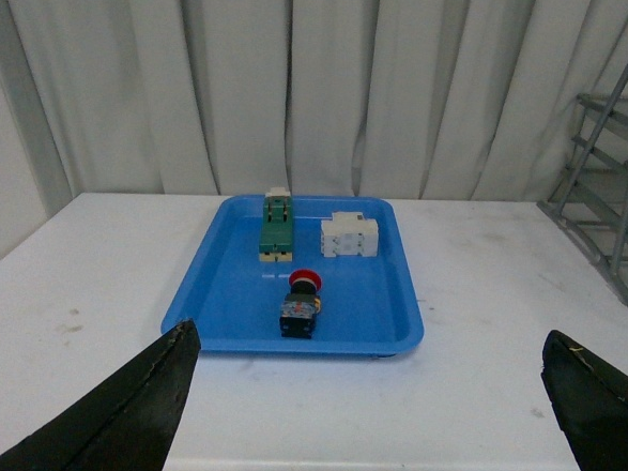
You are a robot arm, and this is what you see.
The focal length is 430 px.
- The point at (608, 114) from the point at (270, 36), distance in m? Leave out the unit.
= 0.474
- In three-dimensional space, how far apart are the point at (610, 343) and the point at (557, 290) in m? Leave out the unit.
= 0.092
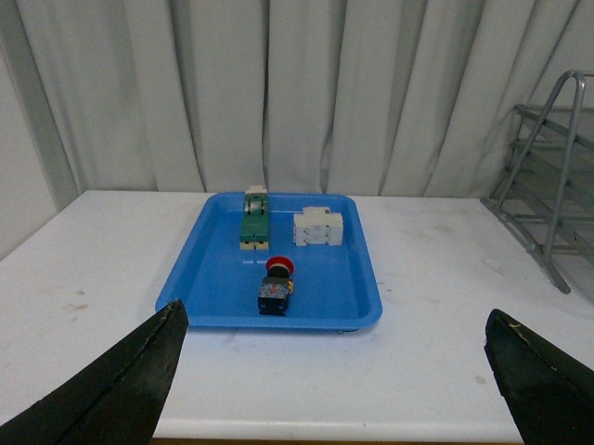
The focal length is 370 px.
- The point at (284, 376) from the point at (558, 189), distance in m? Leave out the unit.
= 0.449
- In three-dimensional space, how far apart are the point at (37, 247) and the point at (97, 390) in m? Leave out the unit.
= 0.638
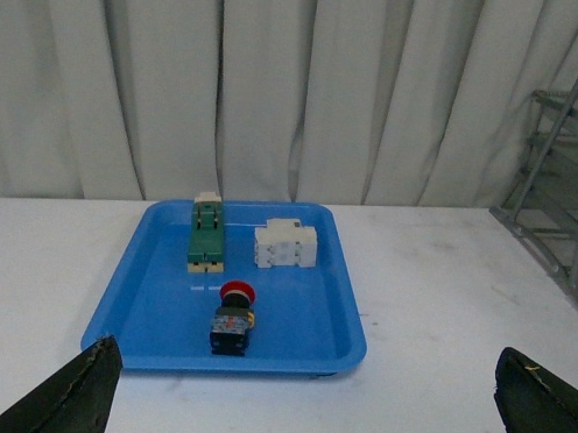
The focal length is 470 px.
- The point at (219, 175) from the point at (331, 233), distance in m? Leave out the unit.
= 0.211
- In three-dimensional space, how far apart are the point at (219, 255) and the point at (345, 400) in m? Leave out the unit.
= 0.239
